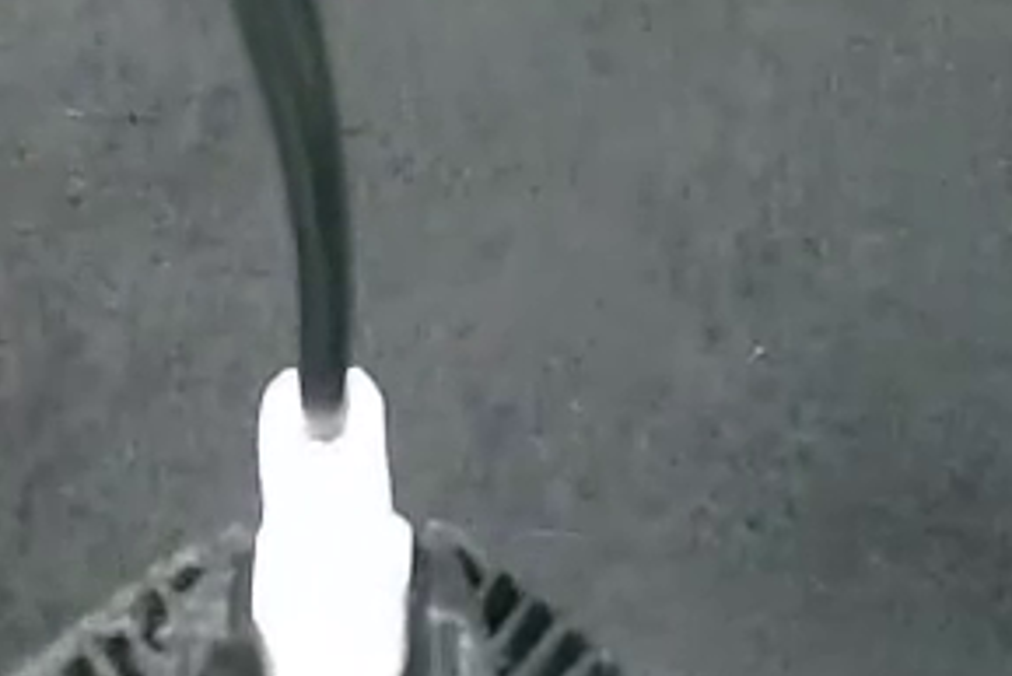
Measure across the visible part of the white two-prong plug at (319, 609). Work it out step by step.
Real size: about 1.2 cm
Edges: (253, 609), (407, 609)
Apparent size = 407 - 253 = 154 px
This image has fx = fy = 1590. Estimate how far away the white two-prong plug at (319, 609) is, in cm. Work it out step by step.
Distance from the camera = focal length * real size / apparent size = 1590 * 1.2 / 154 = 12.4 cm
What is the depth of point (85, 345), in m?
0.226
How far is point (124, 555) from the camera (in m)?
0.218
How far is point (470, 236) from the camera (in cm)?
22.4
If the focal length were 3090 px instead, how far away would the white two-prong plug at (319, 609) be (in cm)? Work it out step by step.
Distance from the camera = focal length * real size / apparent size = 3090 * 1.2 / 154 = 24.1 cm
